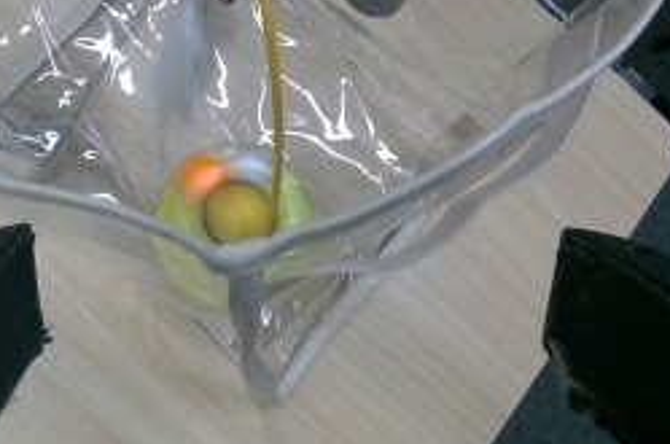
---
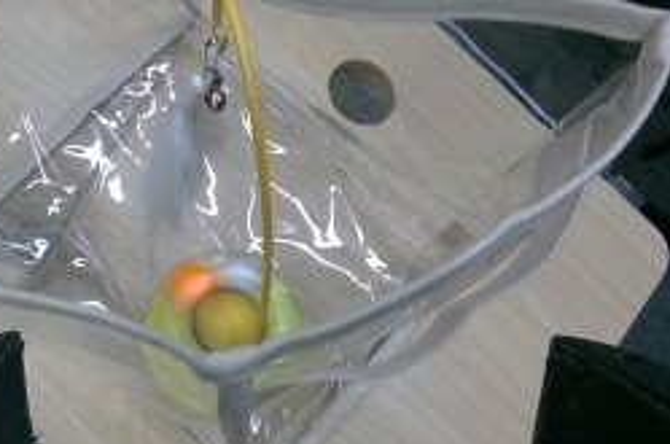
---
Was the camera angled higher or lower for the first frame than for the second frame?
lower
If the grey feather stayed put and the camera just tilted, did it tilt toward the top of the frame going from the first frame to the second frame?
yes
